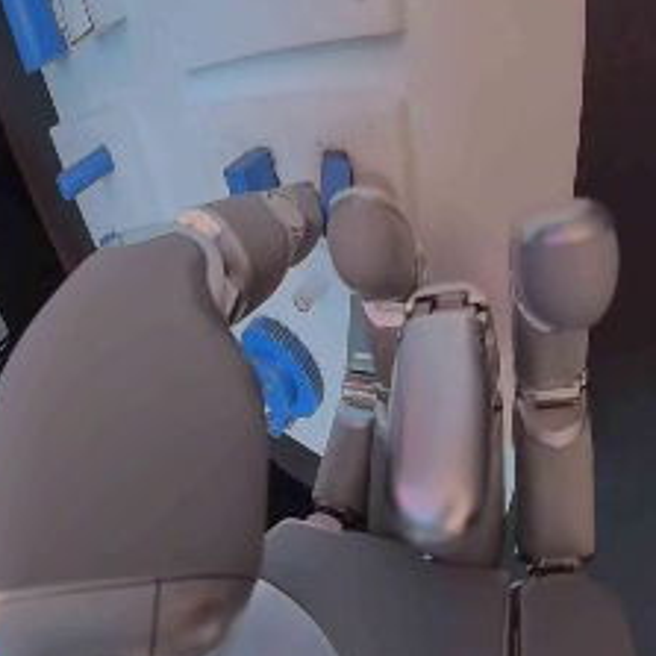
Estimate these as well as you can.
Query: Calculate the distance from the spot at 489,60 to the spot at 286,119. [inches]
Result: ~3 inches
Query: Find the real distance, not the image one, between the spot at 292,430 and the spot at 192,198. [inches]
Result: ~7 inches
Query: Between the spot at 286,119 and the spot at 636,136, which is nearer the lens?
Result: The spot at 636,136
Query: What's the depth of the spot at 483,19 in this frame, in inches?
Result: ~3 inches
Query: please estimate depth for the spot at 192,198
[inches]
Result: ~8 inches
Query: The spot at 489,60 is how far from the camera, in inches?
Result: ~4 inches
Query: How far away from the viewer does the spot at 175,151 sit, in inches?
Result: ~8 inches
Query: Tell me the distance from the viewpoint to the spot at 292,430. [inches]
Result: ~12 inches
